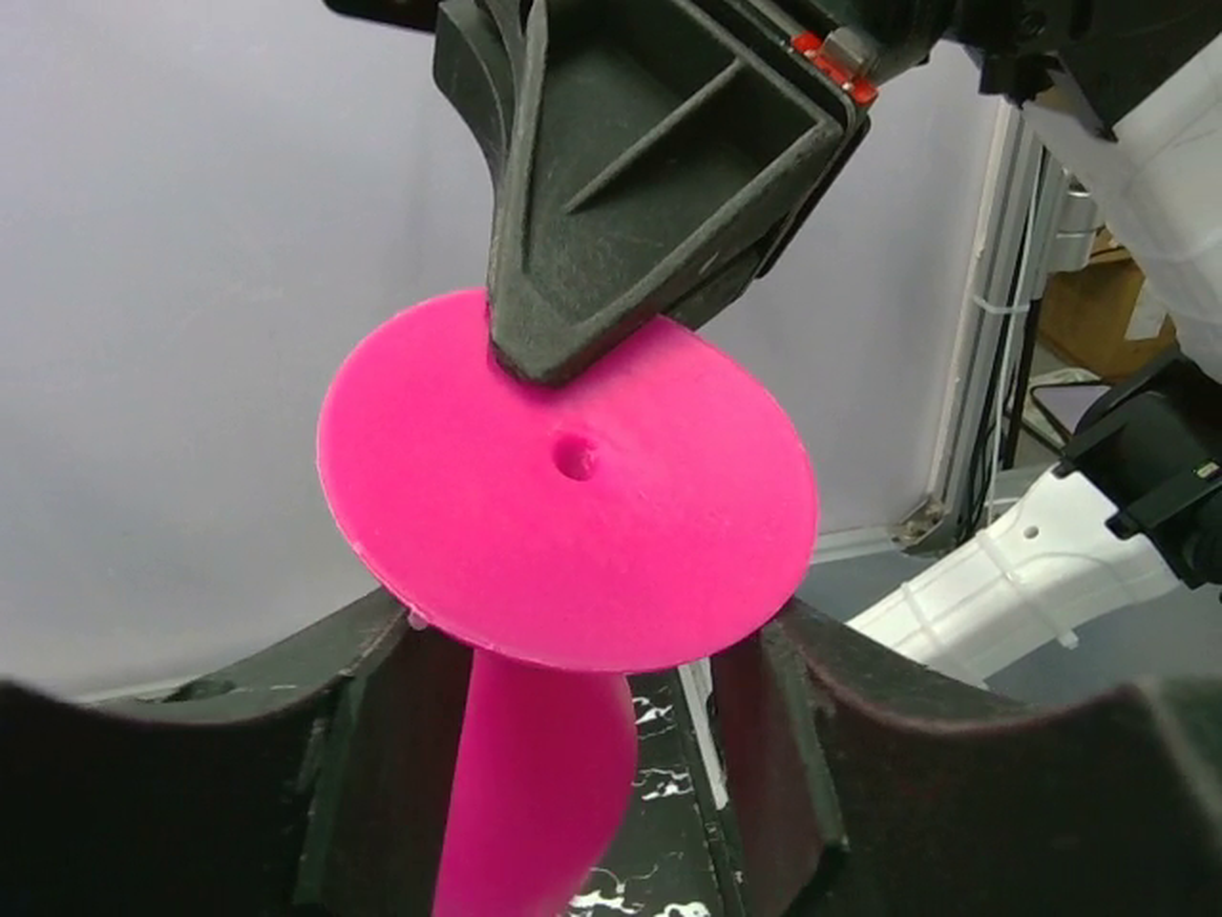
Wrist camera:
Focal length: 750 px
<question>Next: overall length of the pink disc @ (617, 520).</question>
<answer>~72 millimetres</answer>
